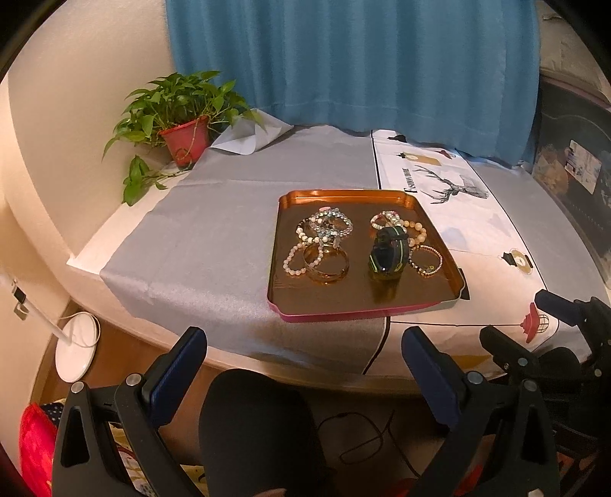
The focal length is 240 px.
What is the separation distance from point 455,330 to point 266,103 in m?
0.78

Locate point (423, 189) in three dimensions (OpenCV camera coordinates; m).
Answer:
(0.259, -0.152, 0.446)

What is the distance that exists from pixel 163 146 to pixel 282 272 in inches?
26.01

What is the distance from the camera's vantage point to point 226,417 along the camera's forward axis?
0.19 meters

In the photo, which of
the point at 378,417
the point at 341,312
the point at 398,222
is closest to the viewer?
the point at 341,312

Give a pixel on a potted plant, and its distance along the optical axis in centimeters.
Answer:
(179, 115), 49.0 centimeters

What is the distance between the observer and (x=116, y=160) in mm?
454

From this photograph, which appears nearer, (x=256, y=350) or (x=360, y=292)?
(x=360, y=292)

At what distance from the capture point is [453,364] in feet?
0.23

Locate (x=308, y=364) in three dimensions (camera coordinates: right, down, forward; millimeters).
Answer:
(7, 155, 327)

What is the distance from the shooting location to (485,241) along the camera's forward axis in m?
0.33

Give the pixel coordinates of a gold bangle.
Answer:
[327,264]

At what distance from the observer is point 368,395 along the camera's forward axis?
2.040ft

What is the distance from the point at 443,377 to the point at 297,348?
0.24 meters

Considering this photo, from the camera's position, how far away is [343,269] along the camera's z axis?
0.30 meters

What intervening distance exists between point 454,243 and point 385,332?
20.4 cm

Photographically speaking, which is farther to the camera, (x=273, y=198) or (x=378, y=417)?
(x=378, y=417)

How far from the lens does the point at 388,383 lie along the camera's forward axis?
523 mm

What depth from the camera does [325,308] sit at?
270 mm
